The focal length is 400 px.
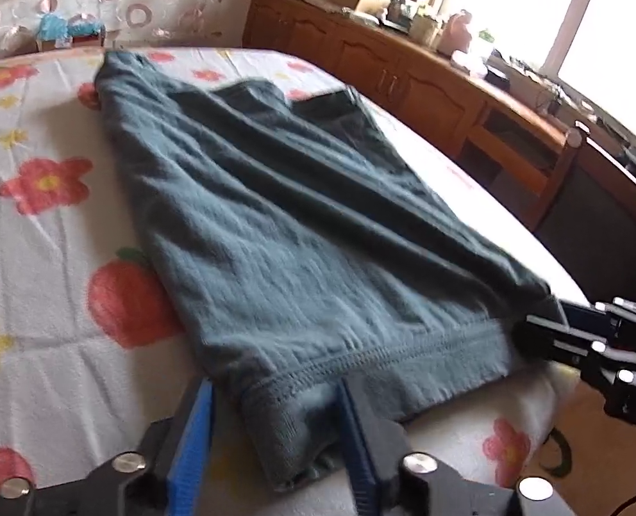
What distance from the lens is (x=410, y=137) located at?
36.9 centimetres

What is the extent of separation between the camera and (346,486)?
0.116 m

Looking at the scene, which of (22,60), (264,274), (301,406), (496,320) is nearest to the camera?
(301,406)

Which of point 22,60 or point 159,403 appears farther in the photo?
point 22,60

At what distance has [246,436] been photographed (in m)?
0.120

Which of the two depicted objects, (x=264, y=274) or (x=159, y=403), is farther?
(x=264, y=274)

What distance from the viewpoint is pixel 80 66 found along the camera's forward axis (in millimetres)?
296

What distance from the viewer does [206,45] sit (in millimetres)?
1873

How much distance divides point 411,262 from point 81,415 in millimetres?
154

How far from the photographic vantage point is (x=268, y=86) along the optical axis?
29.4 centimetres

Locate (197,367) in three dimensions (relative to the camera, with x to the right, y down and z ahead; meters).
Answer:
(-0.042, 0.039, 0.133)

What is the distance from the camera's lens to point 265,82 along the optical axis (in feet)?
0.964

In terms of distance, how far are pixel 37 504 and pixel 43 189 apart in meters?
0.170

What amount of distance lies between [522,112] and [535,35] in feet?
1.984

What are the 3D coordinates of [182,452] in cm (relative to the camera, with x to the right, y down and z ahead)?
(-2.8, 4.1, 7.4)

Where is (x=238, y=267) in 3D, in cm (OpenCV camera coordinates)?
(-3.1, 0.4, 15.4)

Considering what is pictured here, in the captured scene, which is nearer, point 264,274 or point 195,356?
point 195,356

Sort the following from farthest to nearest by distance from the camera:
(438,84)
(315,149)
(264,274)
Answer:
(438,84)
(315,149)
(264,274)

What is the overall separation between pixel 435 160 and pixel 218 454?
12.32 inches

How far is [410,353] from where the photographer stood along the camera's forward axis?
0.146 meters

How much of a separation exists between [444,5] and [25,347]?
6.914ft

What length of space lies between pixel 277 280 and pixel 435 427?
8.8 cm

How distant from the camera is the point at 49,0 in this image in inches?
48.19
